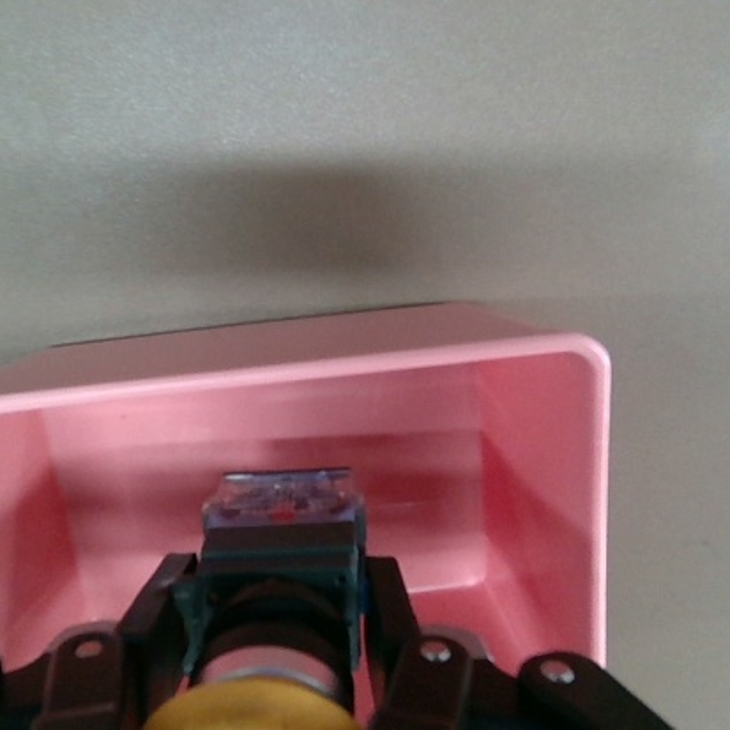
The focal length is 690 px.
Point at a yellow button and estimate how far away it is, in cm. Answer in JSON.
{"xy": [251, 711], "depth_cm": 10.1}
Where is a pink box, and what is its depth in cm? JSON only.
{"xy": [538, 451], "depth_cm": 16.9}
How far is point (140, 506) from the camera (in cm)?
20.9
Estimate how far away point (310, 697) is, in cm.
10.3
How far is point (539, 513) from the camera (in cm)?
17.4
